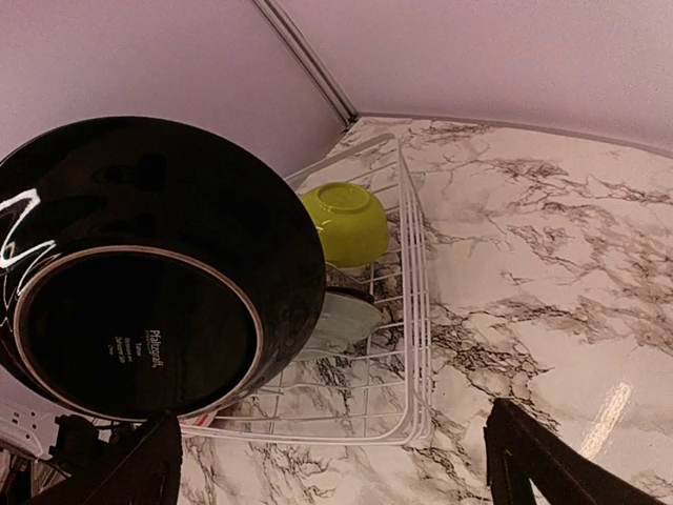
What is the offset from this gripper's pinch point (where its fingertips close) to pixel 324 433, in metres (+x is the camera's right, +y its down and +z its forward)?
(-0.004, 0.135, 0.244)

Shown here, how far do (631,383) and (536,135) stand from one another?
1.070 feet

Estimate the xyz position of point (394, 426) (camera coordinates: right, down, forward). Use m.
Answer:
(0.061, 0.160, 0.300)

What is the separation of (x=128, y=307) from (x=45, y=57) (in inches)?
20.58

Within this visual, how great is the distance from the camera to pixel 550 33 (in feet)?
0.982

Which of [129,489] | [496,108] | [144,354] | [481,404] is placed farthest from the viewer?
[496,108]

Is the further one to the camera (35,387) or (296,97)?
(296,97)

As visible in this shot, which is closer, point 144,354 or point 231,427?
point 144,354

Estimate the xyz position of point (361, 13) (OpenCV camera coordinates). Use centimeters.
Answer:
(5.2, -36.5, 47.7)

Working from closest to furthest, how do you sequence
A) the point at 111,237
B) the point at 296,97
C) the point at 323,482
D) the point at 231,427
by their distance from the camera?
1. the point at 111,237
2. the point at 323,482
3. the point at 231,427
4. the point at 296,97

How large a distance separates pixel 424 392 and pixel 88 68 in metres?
0.631

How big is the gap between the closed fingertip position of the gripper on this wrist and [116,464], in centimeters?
5.8

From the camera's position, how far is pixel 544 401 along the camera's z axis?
0.240 m

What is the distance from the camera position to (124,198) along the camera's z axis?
0.129 metres

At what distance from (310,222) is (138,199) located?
8.4cm

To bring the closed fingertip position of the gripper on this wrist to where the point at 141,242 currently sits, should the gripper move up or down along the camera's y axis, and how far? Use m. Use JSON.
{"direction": "up", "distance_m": 0.055}

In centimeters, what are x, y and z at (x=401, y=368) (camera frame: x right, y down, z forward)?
(7.2, 11.5, 33.6)

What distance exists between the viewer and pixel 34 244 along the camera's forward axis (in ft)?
0.381

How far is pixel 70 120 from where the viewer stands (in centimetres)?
44.0

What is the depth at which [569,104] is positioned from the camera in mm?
358

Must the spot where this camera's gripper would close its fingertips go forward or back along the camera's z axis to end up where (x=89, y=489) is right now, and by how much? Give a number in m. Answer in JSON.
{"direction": "back", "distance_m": 0.042}

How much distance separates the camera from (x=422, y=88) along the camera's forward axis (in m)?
0.539

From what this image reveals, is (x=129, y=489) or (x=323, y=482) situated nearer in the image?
(x=129, y=489)

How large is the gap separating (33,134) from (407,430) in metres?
0.631

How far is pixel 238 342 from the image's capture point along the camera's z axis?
180 mm

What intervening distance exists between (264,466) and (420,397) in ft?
0.633

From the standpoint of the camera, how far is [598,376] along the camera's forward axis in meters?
0.222
